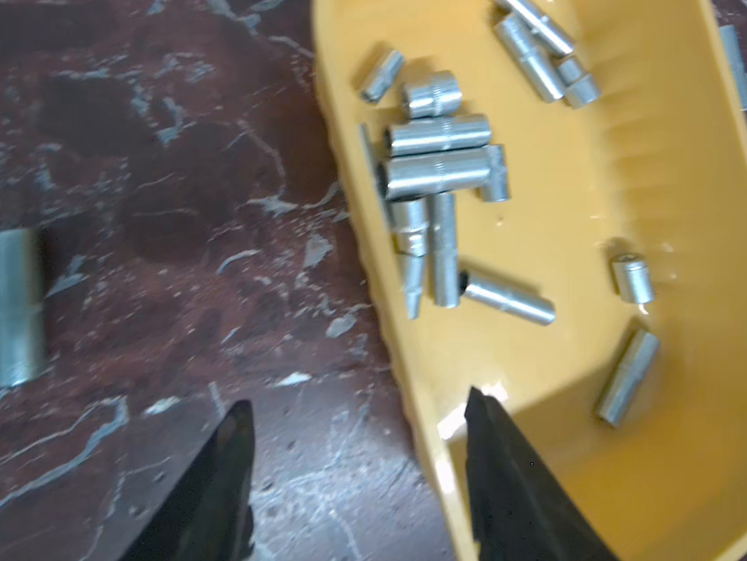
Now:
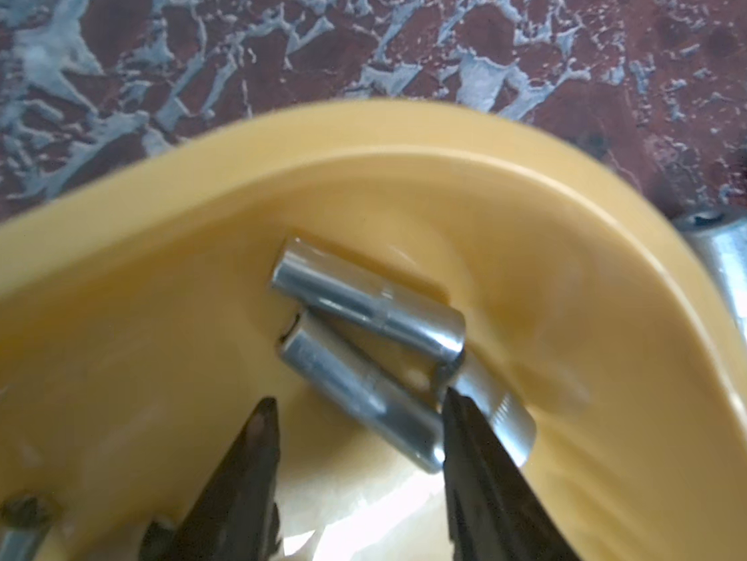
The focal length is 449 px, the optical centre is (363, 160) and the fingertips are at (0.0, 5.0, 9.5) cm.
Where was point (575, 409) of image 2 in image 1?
[630, 60]
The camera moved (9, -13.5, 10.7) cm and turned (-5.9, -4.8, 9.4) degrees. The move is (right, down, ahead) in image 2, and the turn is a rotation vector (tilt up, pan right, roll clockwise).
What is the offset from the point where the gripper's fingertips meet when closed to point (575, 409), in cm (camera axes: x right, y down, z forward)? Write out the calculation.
Same point in image 1: (630, 60)
Lens distortion: small
Corrected for the turn = (630, 60) rotated by (5.9, 4.8, -9.4) degrees = (668, -47)
Disparity in y = -47 - 409 = -456 px
Pixels from centre = -47 - 160 = -207 px
Depth = (focal length * move down - pixels from centre * move ahead) / disparity = (449 * (-13.5) - (-207) * 10.7) / (-456) = (-6061.5 - (-2214.9)) / (-456) = -3846.6 / (-456) = 8.4 cm
Right of the camera ~ 4.0 cm
Down from the camera ~ 4.4 cm
From the fingertips = (right, down, depth) - fingertips = (4.0, 4.4, 8.4) - (0.0, 5.0, 9.5) = (4.0, -0.6, -1.1) cm
Would closing now pinch that exact spot? maybe
